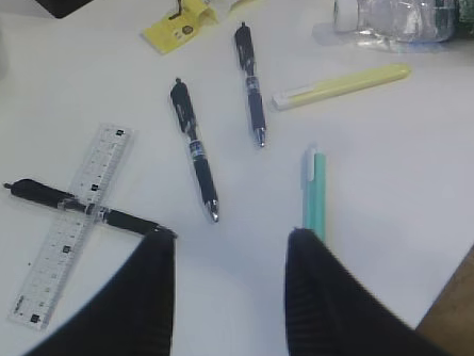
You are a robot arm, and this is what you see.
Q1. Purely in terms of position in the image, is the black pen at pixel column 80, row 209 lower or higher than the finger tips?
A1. higher

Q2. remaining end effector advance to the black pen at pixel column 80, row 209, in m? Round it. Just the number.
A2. 0.25

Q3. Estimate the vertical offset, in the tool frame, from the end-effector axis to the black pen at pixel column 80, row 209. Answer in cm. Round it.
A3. down 13

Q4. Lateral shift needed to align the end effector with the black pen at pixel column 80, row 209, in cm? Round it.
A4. left 11

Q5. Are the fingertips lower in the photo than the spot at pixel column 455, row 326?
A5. no

